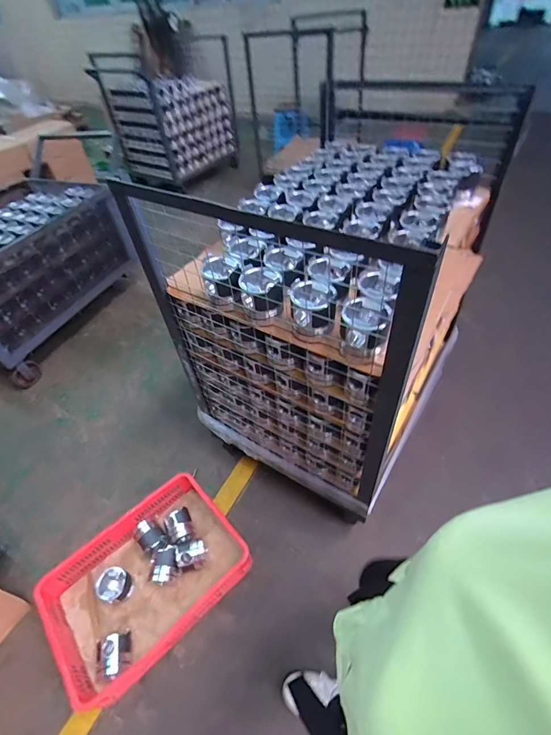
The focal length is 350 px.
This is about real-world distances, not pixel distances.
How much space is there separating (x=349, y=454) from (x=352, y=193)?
2.550 ft

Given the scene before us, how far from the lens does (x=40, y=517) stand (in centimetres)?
147.1

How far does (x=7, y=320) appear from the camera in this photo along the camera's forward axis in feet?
5.85

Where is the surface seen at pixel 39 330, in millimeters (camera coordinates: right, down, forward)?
(-1282, -199, 1927)

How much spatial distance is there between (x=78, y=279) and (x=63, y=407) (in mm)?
751

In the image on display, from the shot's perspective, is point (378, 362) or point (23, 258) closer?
point (378, 362)

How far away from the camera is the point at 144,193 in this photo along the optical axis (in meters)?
0.73

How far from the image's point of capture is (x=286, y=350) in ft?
2.71

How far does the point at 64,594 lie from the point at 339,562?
98.2cm

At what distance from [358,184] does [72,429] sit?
1.66 meters

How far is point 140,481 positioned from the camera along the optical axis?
5.038 ft

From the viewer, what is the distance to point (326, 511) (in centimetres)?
137.4

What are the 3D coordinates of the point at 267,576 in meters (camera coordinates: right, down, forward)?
(-0.028, 0.764, 1.298)

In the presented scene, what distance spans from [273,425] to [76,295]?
1.59 meters

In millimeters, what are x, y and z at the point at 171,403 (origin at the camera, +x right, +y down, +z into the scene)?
(-546, 187, 1869)

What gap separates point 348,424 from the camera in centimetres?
88.2

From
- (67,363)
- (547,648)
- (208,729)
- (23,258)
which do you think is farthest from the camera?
(67,363)

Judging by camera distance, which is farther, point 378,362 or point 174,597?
point 174,597

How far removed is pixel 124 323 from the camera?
219.2 cm

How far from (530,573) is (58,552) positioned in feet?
5.46

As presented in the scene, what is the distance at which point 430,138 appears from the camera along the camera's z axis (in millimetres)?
1200

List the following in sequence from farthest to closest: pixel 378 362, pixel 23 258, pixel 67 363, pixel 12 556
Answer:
pixel 67 363 > pixel 23 258 > pixel 12 556 > pixel 378 362
